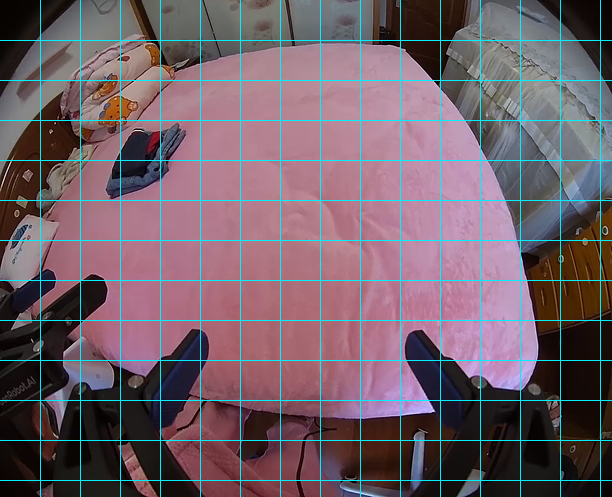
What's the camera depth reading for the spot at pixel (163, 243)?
Approximately 45.6 cm.

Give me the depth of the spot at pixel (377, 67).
Approximately 73.9 cm.

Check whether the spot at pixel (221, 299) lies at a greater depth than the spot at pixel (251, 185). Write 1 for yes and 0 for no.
0

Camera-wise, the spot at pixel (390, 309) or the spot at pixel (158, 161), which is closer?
The spot at pixel (390, 309).

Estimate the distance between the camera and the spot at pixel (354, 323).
Approximately 35.8 cm.

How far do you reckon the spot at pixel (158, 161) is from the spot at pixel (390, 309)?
Approximately 70.1 cm.

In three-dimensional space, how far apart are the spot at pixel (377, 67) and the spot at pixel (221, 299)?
Approximately 109.9 cm.

